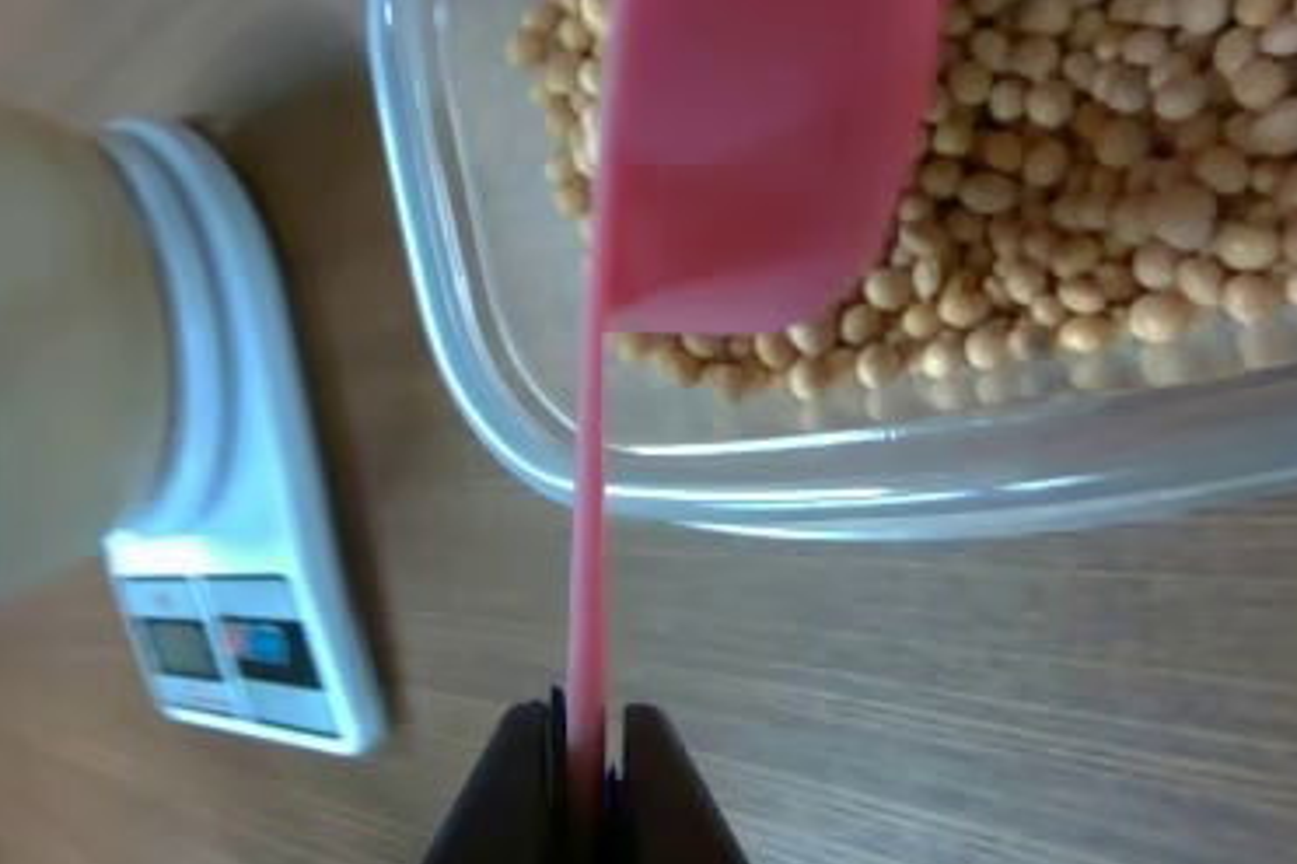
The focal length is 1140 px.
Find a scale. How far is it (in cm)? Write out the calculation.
Position in the image: (225, 568)
Opposite edges: (122, 120), (269, 739)
Size in the image = sqrt((269 - 122)^2 + (739 - 120)^2) = 636 px
Real size ≈ 21.4 cm
Distance = focal length * real size / size in the image = 1140 * 21.4 / 636 = 38.4 cm
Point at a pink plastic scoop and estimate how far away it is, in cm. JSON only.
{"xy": [777, 15], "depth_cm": 11.5}
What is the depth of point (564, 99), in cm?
19.9
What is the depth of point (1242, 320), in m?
0.135
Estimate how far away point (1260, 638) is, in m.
0.173
